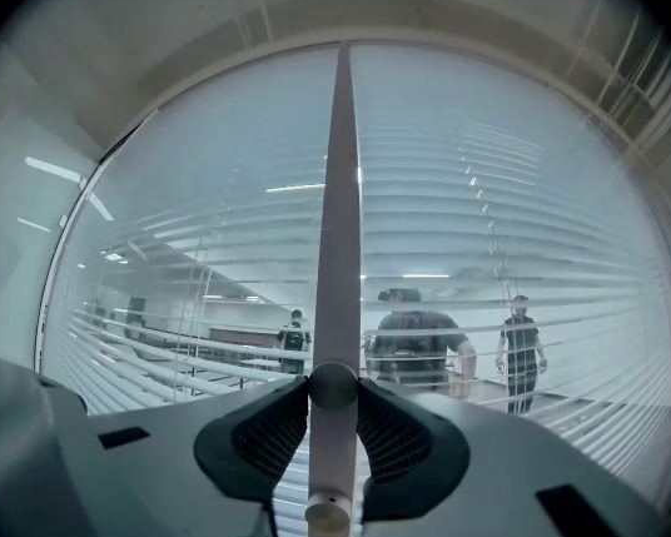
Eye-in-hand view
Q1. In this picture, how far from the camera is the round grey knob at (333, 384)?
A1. 10.9 cm

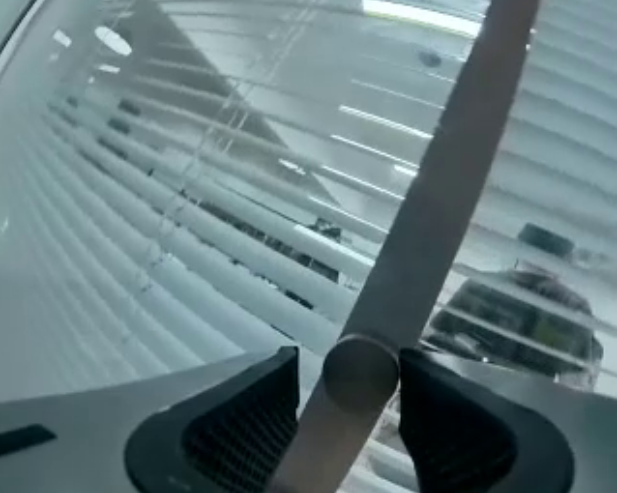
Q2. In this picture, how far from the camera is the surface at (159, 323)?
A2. 19.1 cm

